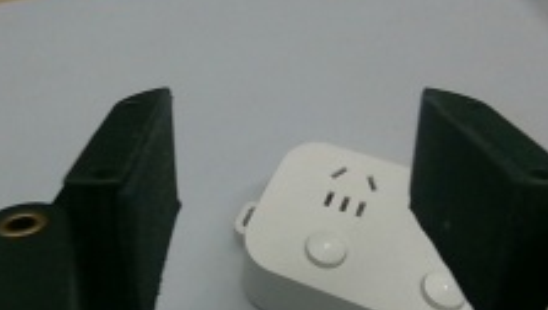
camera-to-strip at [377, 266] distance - 7.4 inches
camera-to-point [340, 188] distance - 8.3 inches
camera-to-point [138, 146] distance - 3.4 inches
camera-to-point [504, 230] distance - 3.2 inches
